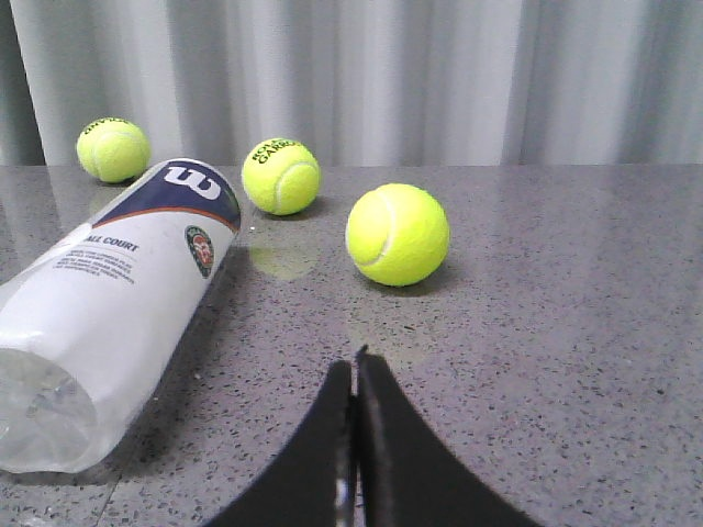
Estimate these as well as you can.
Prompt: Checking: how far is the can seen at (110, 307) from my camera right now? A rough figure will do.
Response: ~21 centimeters.

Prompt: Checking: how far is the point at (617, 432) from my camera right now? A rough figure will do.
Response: ~23 centimeters.

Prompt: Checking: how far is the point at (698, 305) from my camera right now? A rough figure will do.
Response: ~33 centimeters.

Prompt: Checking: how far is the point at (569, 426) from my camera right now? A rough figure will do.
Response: ~24 centimeters.

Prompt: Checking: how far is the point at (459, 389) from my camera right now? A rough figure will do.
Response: ~26 centimeters.

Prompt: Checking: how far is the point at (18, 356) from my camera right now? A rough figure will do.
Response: ~19 centimeters.

